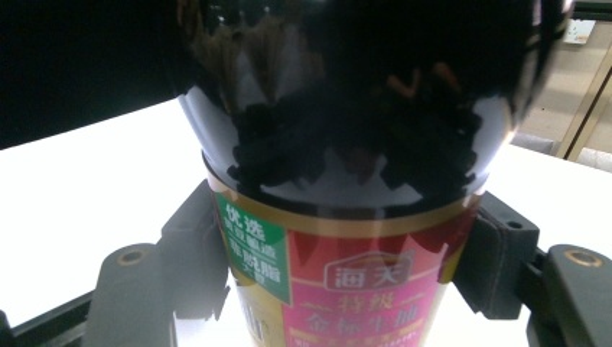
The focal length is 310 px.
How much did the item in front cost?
I can't tell its price from the photo.
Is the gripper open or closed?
The gripper is partly open, with its two fingers on either side of an object.
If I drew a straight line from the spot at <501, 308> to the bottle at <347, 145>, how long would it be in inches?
~2.4 inches
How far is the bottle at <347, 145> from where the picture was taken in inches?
~1.8 inches
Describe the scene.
A dark bottle with a red, green and gold label printed in Chinese fills the middle of the view, between two dark grey gripper fingers. Behind it is a bright white surface, with a beige area at the upper right. The top left of the photo is very dark.
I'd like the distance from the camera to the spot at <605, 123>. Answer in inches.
~41.9 inches
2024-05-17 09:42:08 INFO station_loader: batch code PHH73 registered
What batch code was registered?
The registered batch code is PHH73.
